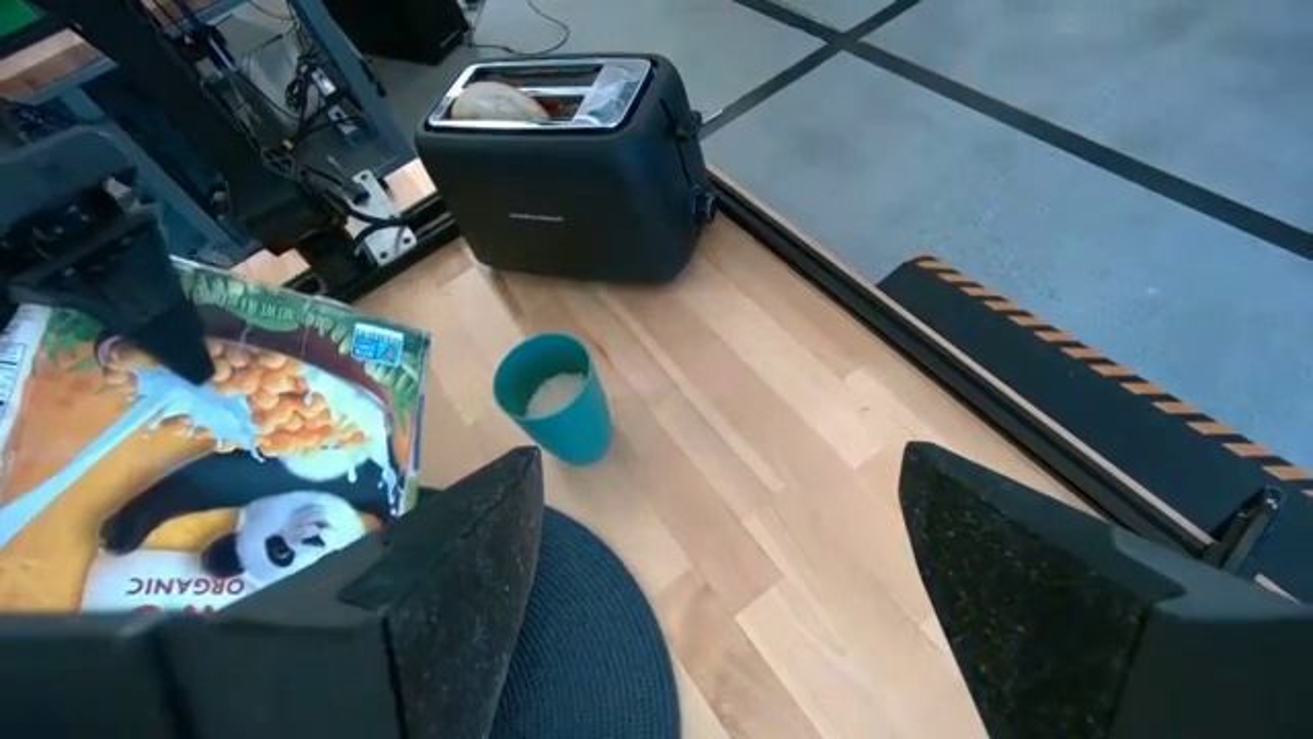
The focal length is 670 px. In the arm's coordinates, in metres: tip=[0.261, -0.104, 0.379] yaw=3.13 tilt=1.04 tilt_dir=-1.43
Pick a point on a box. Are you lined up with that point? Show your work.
Box: pixel (226, 444)
Going straight down, the gripper lands: below the picture
Gap right in the picture ≈ -0.258 m
Gap up in the picture ≈ 0.116 m
Picture right, in the arm's axes = (cos(yaw), sin(yaw)) = (cos(3.13), sin(3.13)) = (-1.000, 0.012)
Picture up, in the arm's axes = (-sin(yaw), cos(yaw)) = (-0.012, -1.000)
Move = gap right * picture right + gap up * picture up = -0.258 * (-1.000, 0.012) + 0.116 * (-0.012, -1.000) = (0.257, -0.119) m
Target = tip + move = (0.261, -0.104) + (0.257, -0.119) = (0.518, -0.223) m
Distance to move = sqrt(0.257^2 + (-0.119)^2) = 0.283 m
Lined up (within 0.02 m)? 0.283 >= 0.02, so no
